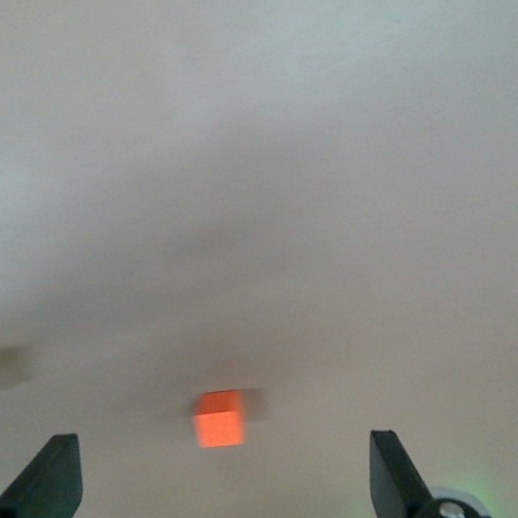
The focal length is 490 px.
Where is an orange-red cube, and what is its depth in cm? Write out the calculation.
Pixel: (219, 410)
Opposite edges: (217, 393), (220, 446)
Span in pixels = sqrt((220 - 217)^2 + (446 - 393)^2) = 53 px
Real span: about 6.7 cm
Distance = focal length * real span / span in pixels = 490 * 6.7 / 53 = 61.9 cm
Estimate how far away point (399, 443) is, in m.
0.14
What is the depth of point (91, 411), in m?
0.68
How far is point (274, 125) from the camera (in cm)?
54.8
